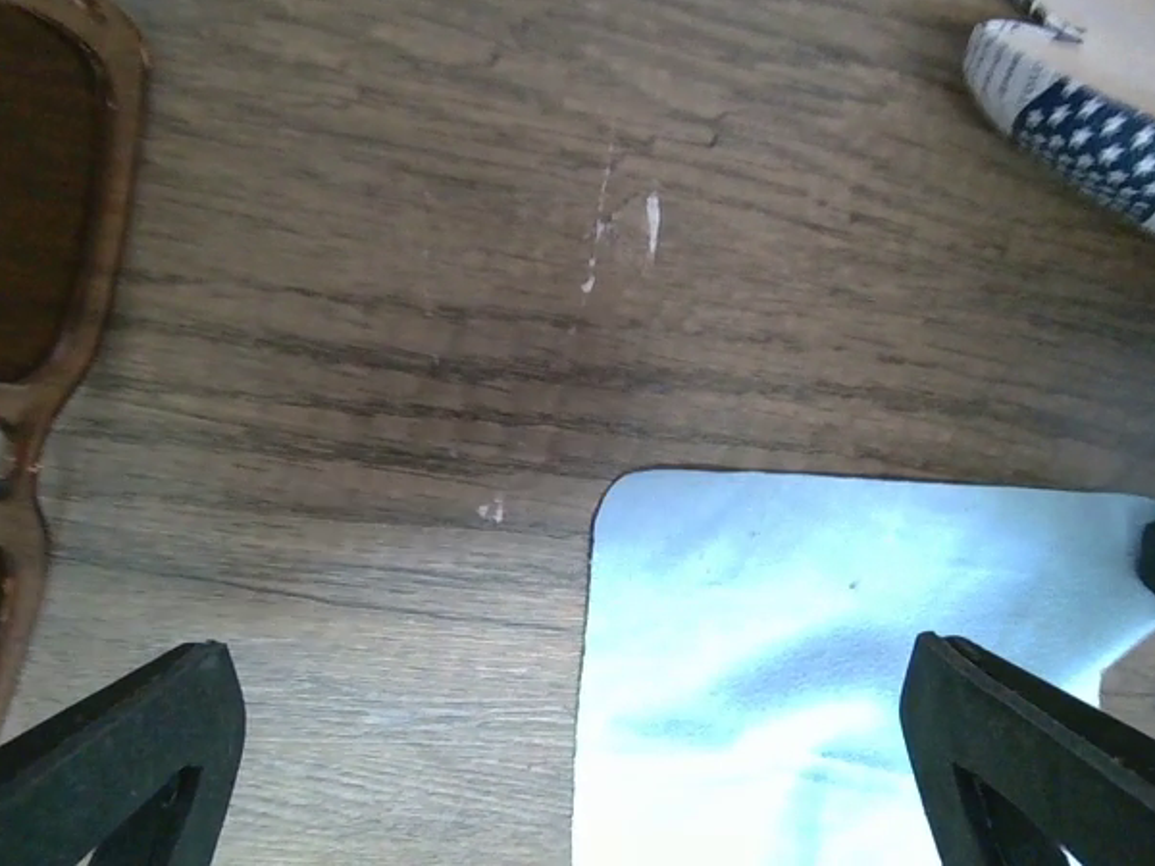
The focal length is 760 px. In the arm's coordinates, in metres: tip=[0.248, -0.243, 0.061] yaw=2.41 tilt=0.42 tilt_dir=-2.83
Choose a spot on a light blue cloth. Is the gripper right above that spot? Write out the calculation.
Light blue cloth: at (763, 605)
Going straight down, the gripper lands at: (511, 567)
Offset right in the image ≈ 0.054 m
Offset up in the image ≈ -0.012 m
Image right, in the arm's axes = (cos(yaw), sin(yaw)) = (cos(2.41), sin(2.41)) = (-0.744, 0.668)
Image up, in the arm's axes = (-sin(yaw), cos(yaw)) = (-0.668, -0.744)
Move = offset right × image right + offset up × image up = 0.054 × (-0.744, 0.668) + (-0.012) × (-0.668, -0.744) = (-0.032, 0.045) m
New position = tip + move = (0.248, -0.243) + (-0.032, 0.045) = (0.216, -0.198) m
Length of the move = √((-0.032)² + 0.045²) = 0.055 m
Lined up (within 0.02 m)? 0.055 ≥ 0.02, so no
